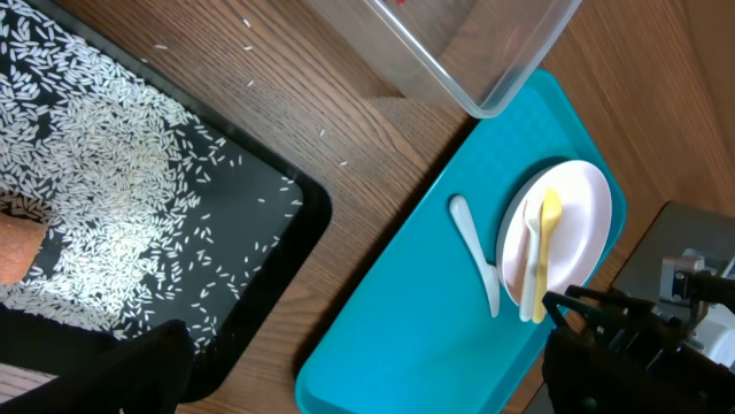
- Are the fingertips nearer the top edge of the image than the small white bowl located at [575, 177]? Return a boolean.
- False.
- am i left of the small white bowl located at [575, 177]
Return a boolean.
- True
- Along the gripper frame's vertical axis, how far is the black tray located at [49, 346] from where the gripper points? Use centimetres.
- 11.1 centimetres down.
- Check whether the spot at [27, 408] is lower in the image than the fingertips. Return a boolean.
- True.
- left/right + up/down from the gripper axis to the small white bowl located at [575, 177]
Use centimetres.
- 24.0 centimetres to the right, then 8.6 centimetres down.
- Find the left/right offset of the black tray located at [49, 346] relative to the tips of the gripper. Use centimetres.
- 20.3 centimetres to the left.
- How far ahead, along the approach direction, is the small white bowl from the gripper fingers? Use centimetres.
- 33.3 centimetres.
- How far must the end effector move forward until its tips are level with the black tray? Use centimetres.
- 10.1 centimetres.
